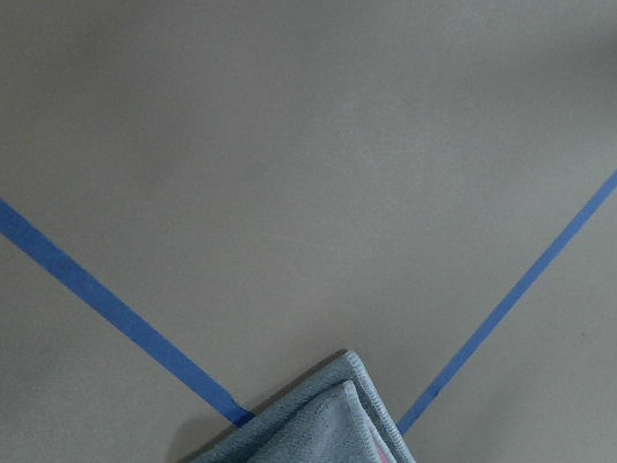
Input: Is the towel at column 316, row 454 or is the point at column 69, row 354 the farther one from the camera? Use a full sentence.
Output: Between the towel at column 316, row 454 and the point at column 69, row 354, the more distant from the lens is the towel at column 316, row 454.
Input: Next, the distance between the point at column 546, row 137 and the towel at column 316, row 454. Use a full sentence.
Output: The straight-line distance between the point at column 546, row 137 and the towel at column 316, row 454 is 22.5 cm.
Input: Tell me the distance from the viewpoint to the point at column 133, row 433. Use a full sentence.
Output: Looking through the camera, the point at column 133, row 433 is about 25.8 cm away.
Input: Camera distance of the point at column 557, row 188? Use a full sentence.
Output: Seen from the camera, the point at column 557, row 188 lies at a depth of 33.2 cm.
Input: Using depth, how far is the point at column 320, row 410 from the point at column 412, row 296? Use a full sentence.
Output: A string stretched from the point at column 320, row 410 to the point at column 412, row 296 would measure 8.0 cm.
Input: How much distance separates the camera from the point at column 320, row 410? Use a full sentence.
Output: From where the picture was taken, the point at column 320, row 410 is about 28.9 cm away.
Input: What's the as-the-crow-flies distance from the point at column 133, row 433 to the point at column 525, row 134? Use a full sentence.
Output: In the real scene, the point at column 133, row 433 and the point at column 525, row 134 are separated by 26.5 cm, point to point.
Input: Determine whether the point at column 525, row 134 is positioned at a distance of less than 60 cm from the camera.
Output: Yes.
